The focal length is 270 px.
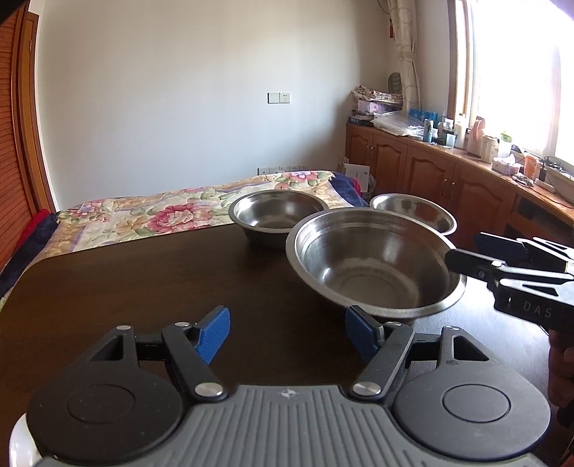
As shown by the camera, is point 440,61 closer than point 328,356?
No

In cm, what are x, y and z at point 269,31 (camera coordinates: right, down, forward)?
(-14.2, -156.1, 143.6)

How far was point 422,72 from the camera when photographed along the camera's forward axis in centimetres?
145.6

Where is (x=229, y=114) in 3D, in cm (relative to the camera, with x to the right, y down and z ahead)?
(-42.6, -96.3, 171.2)

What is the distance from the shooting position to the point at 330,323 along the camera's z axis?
232mm

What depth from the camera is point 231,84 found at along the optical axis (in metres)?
1.60

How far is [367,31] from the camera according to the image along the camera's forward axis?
1575 millimetres

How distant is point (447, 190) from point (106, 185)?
7.420ft

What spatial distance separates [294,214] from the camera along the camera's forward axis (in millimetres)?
382

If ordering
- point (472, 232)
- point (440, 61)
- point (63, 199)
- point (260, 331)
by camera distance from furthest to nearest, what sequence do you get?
point (63, 199)
point (440, 61)
point (472, 232)
point (260, 331)

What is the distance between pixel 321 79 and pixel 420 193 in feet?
3.81

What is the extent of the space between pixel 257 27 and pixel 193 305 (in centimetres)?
199.5

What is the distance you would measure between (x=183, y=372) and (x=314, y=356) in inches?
6.14

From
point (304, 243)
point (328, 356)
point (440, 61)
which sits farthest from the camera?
point (440, 61)

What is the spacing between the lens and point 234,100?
5.466 feet

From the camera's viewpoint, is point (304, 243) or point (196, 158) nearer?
point (304, 243)

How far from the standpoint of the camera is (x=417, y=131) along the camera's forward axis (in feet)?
4.61

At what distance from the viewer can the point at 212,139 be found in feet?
5.81

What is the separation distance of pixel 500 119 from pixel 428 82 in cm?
59.1

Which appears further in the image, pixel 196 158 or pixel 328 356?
pixel 196 158

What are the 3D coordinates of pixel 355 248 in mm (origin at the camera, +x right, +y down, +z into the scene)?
(71, -2, 282)

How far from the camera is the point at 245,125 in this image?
5.880 feet

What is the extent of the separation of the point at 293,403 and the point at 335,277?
216 mm
